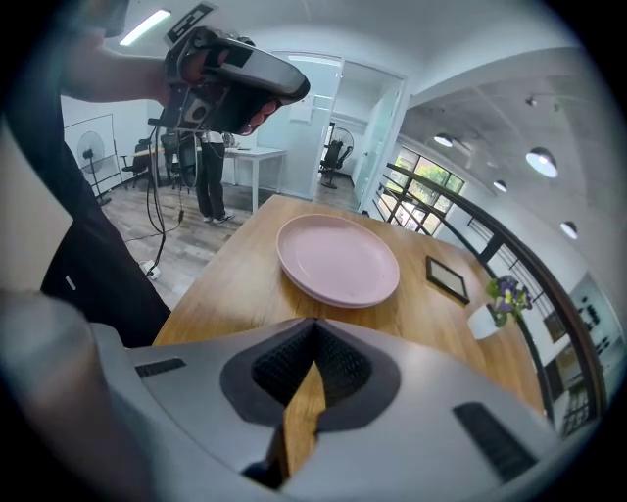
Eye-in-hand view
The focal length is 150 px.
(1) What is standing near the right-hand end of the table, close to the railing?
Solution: It is a white pot with purple flowers and green leaves.
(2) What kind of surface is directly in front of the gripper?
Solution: It is a wooden tabletop.
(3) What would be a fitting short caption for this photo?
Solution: Gripper facing a pink plate on a table
(4) how far away is the pink plate near (337, 260) from the camera in this shot
Report lengths in meters.
Solution: About 0.31 m.
